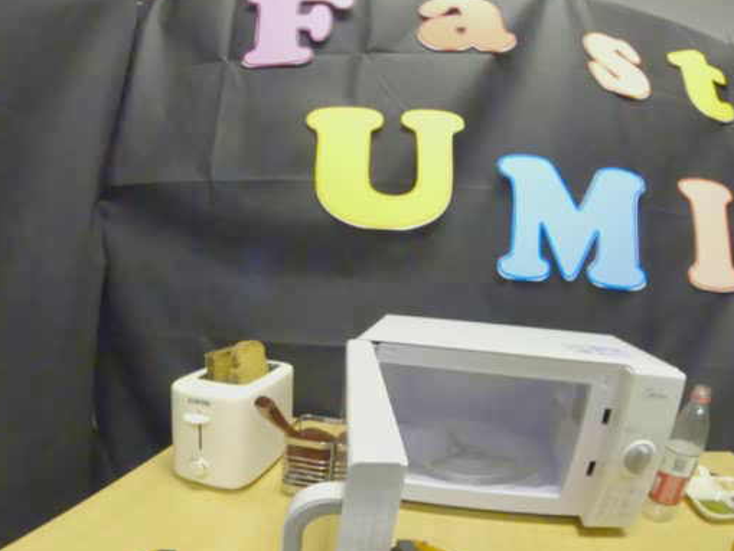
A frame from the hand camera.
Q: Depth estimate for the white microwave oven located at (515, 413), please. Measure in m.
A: approx. 0.694 m
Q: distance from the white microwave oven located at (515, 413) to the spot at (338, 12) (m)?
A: approx. 1.207 m
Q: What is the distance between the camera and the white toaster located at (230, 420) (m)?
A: approx. 0.604 m
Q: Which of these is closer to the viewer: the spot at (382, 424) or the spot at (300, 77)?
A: the spot at (382, 424)
